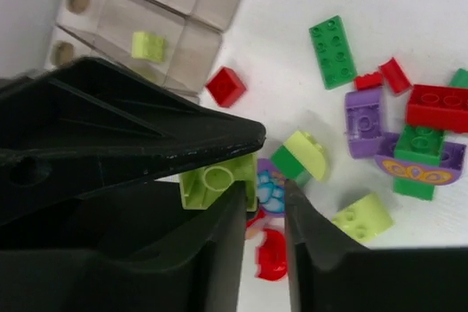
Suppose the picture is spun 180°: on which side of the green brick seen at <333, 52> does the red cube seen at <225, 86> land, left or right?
Right

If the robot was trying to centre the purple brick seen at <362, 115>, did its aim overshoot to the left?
Yes

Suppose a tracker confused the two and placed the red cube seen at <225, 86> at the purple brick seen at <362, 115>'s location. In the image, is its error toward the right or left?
Right

